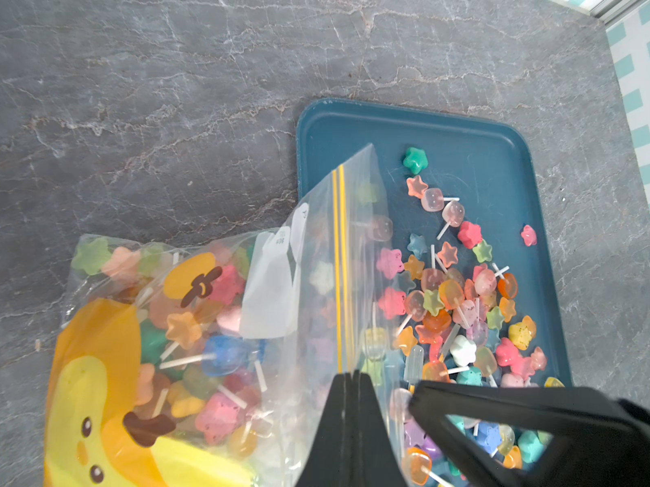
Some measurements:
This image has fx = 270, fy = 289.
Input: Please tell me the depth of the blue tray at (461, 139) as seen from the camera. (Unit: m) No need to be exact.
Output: around 0.28 metres
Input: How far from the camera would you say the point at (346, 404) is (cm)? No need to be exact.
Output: around 8 centimetres
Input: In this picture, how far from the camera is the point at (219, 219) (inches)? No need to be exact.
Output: around 8 inches
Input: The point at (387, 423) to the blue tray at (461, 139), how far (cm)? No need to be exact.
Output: around 27 centimetres
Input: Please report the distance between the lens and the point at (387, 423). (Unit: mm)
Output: around 205 millimetres
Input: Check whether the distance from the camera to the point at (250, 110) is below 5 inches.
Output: no
